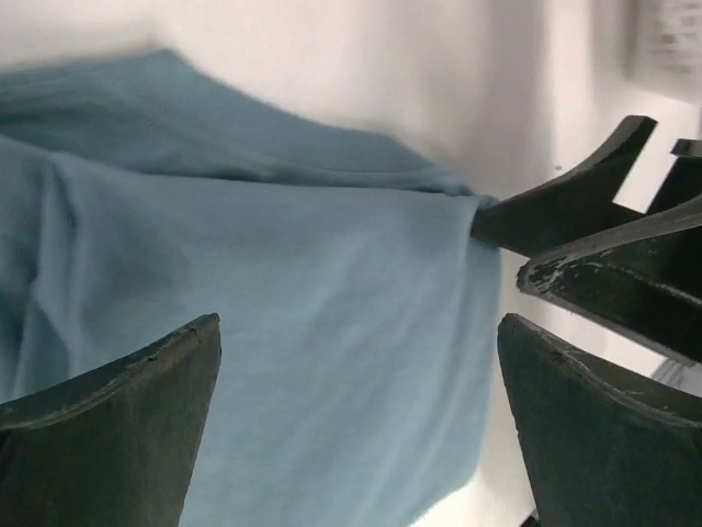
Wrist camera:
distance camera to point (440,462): 29.7 cm
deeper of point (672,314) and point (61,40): point (672,314)
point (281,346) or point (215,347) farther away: point (281,346)
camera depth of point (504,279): 34.2 cm
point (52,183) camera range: 15.6 cm
